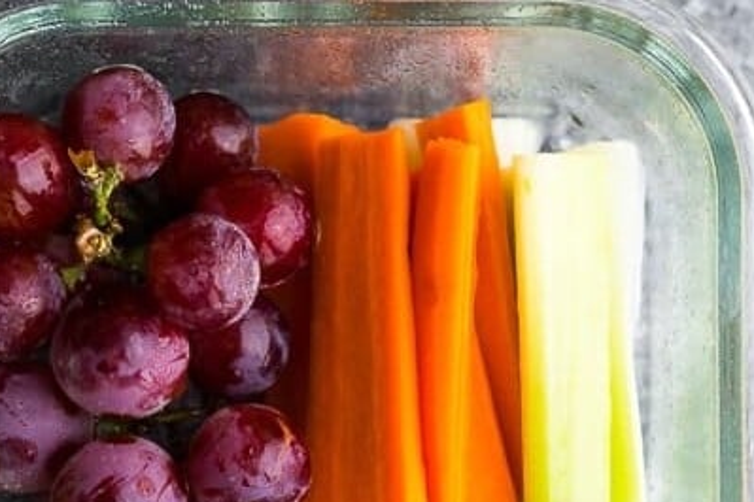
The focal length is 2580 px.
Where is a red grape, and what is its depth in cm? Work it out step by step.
Pixel: (119, 353)
Opposite edges: (65, 310), (176, 397)
Apparent size = √((176 − 65)² + (397 − 310)²) = 141 px
Actual size ≈ 2.4 cm
Depth = focal length × actual size ÷ apparent size = 2580 × 2.4 ÷ 141 = 43.9 cm
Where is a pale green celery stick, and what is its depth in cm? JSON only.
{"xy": [564, 357], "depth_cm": 44.6}
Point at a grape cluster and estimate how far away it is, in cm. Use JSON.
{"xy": [129, 319], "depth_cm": 43.1}
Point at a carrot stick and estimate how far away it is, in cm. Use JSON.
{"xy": [445, 350], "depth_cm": 44.8}
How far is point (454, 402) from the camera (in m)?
0.448
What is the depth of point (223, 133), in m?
0.448
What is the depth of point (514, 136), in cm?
46.8
